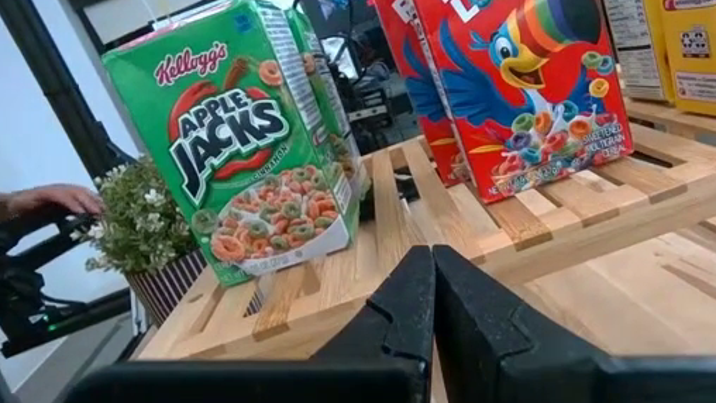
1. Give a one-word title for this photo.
Cereal
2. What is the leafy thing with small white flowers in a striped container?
It is a potted plant.
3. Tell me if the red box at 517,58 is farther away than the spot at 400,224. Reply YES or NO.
NO.
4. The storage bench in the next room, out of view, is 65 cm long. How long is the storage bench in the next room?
65 cm
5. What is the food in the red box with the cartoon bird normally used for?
It is normally eaten for breakfast, often with milk.
